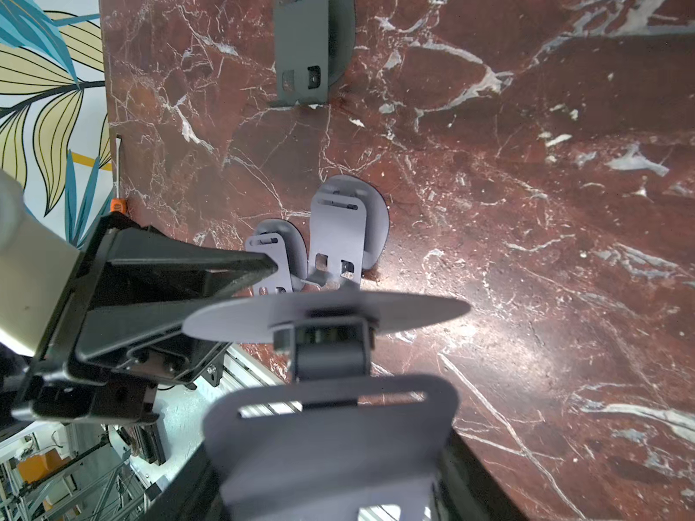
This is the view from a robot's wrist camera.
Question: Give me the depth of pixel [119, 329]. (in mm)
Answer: Its depth is about 122 millimeters.

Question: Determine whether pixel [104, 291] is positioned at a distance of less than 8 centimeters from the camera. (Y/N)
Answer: N.

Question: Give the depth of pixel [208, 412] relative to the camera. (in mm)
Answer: It's 59 millimeters away.

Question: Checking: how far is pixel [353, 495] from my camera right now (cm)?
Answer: About 7.6 centimeters from the camera.

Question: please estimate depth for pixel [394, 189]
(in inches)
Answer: It's about 9.8 inches away.

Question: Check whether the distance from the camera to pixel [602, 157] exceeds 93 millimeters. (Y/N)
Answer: Y.

